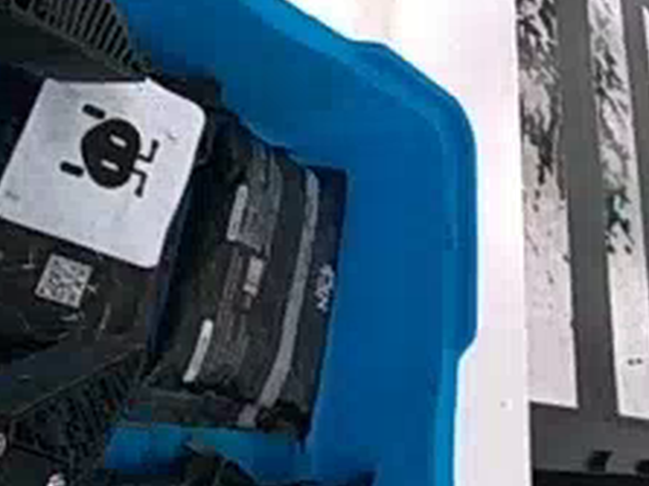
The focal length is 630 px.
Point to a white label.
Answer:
[82,213]

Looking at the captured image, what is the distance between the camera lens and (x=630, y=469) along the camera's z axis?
2.166 m

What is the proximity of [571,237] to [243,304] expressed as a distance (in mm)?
2143

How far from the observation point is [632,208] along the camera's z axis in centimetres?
266.4

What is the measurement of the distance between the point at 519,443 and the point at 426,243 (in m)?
0.211

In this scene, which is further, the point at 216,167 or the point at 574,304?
the point at 574,304

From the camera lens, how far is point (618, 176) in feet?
8.552

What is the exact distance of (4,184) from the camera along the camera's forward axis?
0.204 metres

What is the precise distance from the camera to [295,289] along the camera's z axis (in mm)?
288

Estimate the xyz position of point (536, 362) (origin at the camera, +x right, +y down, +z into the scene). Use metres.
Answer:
(0.646, 0.362, 1.904)

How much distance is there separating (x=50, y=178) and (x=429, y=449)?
0.588ft

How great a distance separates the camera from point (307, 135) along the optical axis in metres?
0.323

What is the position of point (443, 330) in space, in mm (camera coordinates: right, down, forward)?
(53, 38, 277)

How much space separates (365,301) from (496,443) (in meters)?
0.178

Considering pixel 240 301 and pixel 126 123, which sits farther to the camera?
pixel 240 301

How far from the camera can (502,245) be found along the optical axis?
0.457m

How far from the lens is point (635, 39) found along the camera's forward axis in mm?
3082

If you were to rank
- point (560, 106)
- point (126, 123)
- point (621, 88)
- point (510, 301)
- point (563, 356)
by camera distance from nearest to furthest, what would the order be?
point (126, 123), point (510, 301), point (563, 356), point (560, 106), point (621, 88)
